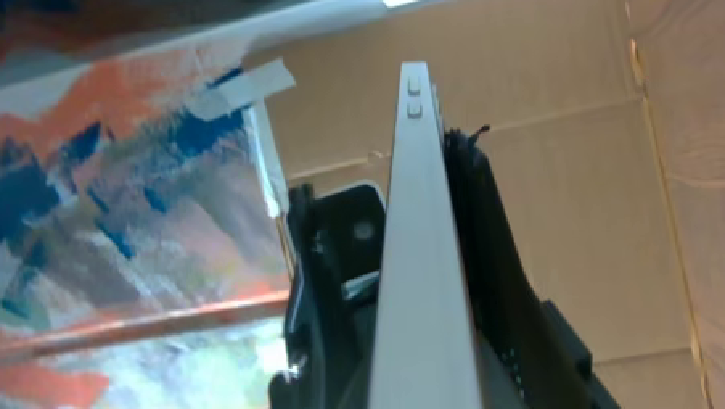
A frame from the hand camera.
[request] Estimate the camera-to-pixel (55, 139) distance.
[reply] 98.8 cm
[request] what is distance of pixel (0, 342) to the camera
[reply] 105.2 cm
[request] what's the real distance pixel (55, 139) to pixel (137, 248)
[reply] 25.0 cm
